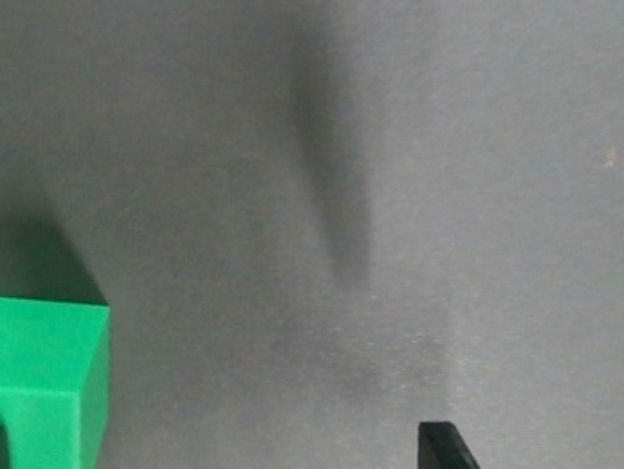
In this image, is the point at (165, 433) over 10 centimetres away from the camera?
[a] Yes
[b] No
a
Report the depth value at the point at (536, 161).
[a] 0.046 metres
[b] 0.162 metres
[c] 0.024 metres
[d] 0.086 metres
b
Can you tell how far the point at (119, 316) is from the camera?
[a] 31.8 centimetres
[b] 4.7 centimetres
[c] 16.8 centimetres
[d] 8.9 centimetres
c
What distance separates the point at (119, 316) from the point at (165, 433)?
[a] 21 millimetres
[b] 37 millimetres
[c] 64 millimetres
b
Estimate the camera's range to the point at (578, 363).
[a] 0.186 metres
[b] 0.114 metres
a
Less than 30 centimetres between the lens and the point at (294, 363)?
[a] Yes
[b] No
a
